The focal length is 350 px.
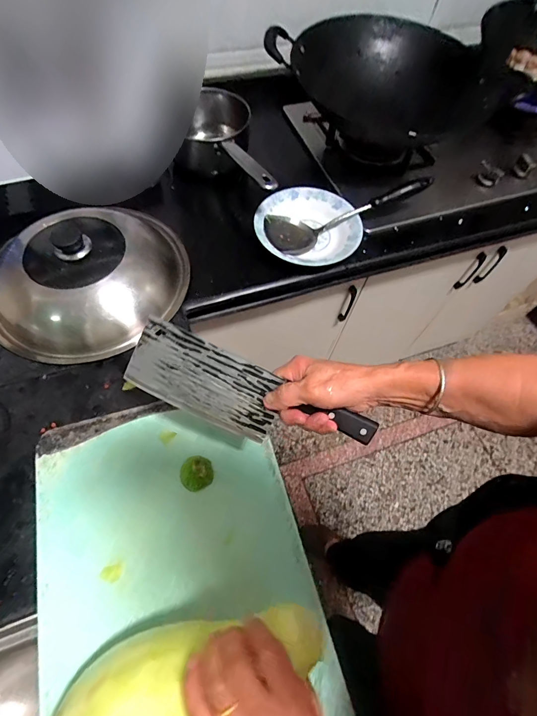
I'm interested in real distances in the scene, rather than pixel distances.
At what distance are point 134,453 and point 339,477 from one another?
3.056 ft

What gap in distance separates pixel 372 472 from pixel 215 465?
935 millimetres

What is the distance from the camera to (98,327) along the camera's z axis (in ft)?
1.86

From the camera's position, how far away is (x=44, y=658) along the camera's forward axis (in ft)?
1.20

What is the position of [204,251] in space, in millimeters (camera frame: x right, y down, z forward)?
(-162, -268, 891)

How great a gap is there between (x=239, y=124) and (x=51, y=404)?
2.107 ft

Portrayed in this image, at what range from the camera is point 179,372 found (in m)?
0.40

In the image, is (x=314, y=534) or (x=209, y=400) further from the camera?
(x=314, y=534)

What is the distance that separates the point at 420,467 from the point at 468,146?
3.248 feet

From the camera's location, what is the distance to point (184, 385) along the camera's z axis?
15.93 inches

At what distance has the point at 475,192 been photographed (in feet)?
2.47

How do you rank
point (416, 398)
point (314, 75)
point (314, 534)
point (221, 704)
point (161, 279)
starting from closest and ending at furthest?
point (221, 704) < point (416, 398) < point (161, 279) < point (314, 75) < point (314, 534)

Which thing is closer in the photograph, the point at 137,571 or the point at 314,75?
the point at 137,571

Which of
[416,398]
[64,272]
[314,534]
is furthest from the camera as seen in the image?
[314,534]

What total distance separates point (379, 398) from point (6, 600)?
0.47 metres

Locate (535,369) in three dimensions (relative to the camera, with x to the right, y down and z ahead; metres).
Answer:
(0.257, 0.011, 0.339)

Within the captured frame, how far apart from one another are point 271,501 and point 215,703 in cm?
21.1

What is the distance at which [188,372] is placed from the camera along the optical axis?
402mm

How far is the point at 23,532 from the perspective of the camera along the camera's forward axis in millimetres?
422

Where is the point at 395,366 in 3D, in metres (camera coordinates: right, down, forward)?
(0.132, 0.009, 0.366)

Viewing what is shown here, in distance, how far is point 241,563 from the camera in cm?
41.8

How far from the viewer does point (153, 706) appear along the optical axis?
0.28 metres

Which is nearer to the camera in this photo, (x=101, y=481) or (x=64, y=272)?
(x=101, y=481)
